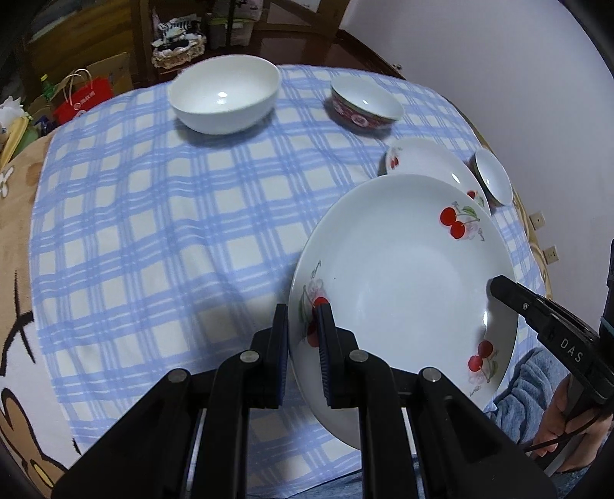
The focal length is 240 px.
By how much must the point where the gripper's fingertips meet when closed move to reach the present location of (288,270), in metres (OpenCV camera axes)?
(-0.015, -0.016, 0.089)

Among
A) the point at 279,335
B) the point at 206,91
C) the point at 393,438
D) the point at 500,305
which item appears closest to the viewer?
the point at 393,438

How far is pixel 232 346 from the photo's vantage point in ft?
0.605

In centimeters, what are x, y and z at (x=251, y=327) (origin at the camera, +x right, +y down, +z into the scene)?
(-4.5, 6.6, 19.3)

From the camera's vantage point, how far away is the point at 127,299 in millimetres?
175

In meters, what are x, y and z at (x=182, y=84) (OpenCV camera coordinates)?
(-0.152, -0.208, 0.214)

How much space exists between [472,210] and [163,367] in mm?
290

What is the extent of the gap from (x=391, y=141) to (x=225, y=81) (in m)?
0.258

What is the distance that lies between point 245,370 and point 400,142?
1.062 feet

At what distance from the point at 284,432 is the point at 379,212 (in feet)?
0.675

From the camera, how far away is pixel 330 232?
12.9 cm

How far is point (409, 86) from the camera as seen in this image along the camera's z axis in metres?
0.407

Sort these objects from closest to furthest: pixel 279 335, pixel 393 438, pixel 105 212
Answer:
pixel 393 438 → pixel 279 335 → pixel 105 212

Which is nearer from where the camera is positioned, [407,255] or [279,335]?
[279,335]

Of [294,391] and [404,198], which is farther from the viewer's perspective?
[294,391]

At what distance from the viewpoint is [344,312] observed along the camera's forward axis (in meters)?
0.136

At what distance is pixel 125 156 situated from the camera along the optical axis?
0.722 feet

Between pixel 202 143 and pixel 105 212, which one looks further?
pixel 202 143

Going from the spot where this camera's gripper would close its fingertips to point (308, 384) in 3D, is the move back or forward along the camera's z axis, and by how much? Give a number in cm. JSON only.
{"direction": "back", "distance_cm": 2.7}

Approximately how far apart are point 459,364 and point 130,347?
281mm

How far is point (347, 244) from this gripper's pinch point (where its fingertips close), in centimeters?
4.7

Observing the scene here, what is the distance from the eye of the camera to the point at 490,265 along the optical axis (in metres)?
0.151

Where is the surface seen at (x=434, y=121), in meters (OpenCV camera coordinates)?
(0.260, -0.257, 0.370)

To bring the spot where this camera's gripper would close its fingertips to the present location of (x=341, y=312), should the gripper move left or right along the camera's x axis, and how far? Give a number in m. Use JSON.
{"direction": "right", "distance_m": 0.023}

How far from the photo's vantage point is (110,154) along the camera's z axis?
0.215 metres

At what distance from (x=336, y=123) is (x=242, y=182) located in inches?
6.52

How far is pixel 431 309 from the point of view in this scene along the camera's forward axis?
0.489ft
